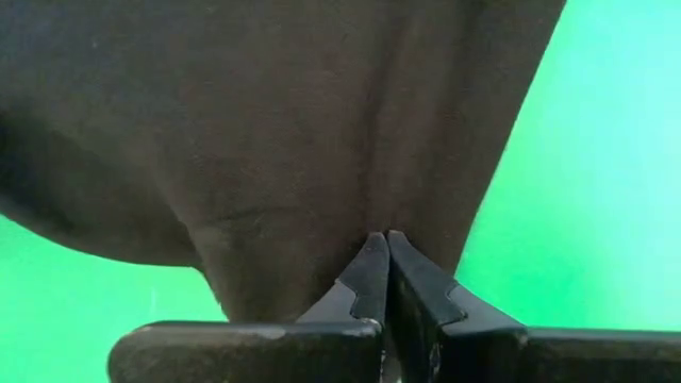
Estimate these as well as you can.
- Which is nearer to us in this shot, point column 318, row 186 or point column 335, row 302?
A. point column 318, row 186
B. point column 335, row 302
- B.
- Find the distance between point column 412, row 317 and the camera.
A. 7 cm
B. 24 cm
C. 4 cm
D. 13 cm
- A.
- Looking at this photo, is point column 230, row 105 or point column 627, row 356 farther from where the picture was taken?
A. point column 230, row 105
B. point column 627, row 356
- A.
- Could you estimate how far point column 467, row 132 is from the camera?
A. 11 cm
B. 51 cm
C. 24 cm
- A.
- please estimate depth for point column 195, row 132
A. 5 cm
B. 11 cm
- B.
